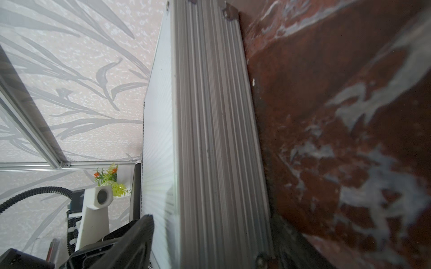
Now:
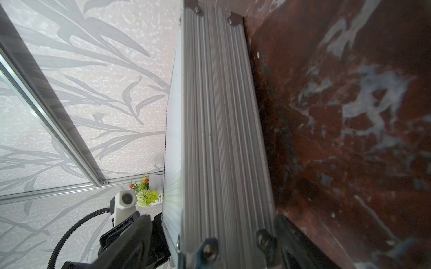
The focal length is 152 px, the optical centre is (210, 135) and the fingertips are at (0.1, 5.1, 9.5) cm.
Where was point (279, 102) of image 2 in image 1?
[268, 146]
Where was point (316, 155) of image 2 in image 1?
[300, 227]
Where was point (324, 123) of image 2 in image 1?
[316, 196]
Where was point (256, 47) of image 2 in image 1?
[253, 72]
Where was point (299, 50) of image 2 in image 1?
[302, 99]
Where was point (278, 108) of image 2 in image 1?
[266, 153]
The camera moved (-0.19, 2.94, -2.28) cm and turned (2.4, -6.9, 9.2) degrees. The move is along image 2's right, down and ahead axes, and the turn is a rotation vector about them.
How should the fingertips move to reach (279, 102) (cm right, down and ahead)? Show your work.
In image 1: (268, 146)
Lens distortion: small
Corrected for the turn = (268, 146) rotated by (-2.4, 6.9, -9.2) degrees = (292, 142)
Shift in y = 142 - 102 = 40 px
Pixels from centre = 142 - 135 = 7 px
Depth = (focal length * move down - pixels from centre * move ahead) / shift = (152 * 2.94 - 7 * (-2.28)) / 40 = (446.88 - (-15.96)) / 40 = 462.84 / 40 = 11.6 cm
Right of the camera = (x - centre x) * depth / focal length = (279 - 210) * 11.6 / 152 = 5.3 cm
Down from the camera = (y - centre y) * depth / focal length = (102 - 135) * 11.6 / 152 = -2.5 cm
Offset = (right, down, depth) - fingertips = (5.3, -2.5, 11.6) - (0.1, 5.1, 9.5) = (5.2, -7.6, 2.1) cm
Would the fingertips close on that exact spot? no
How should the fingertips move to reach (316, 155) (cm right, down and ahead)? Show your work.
In image 1: (300, 227)
Lens distortion: small
Corrected for the turn = (300, 227) rotated by (-2.4, 6.9, -9.2) degrees = (346, 226)
Shift in y = 226 - 155 = 71 px
Pixels from centre = 226 - 135 = 91 px
Depth = (focal length * move down - pixels from centre * move ahead) / shift = (152 * 2.94 - 91 * (-2.28)) / 71 = (446.88 - (-207.48)) / 71 = 654.36 / 71 = 9.2 cm
Right of the camera = (x - centre x) * depth / focal length = (316 - 210) * 9.2 / 152 = 6.4 cm
Down from the camera = (y - centre y) * depth / focal length = (155 - 135) * 9.2 / 152 = 1.2 cm
Offset = (right, down, depth) - fingertips = (6.4, 1.2, 9.2) - (0.1, 5.1, 9.5) = (6.3, -3.9, -0.3) cm
Would the fingertips close on that exact spot? no
